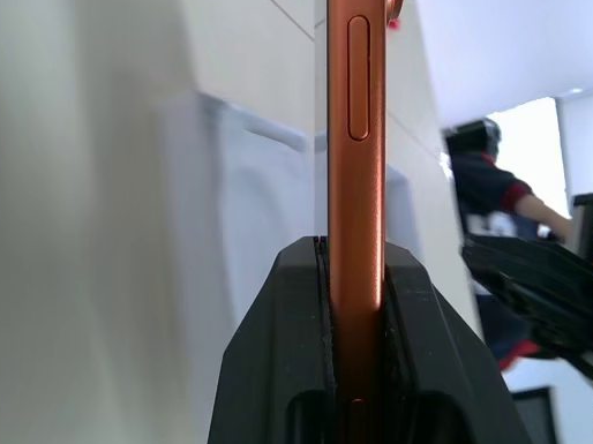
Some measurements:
> Find the phone. Give the pixel, then the depth in centimetres. If it isn't there, say 'N/A'.
(357, 106), 7.0 centimetres
> Is the camera more than 40 centimetres away from point (272, 67)?
no
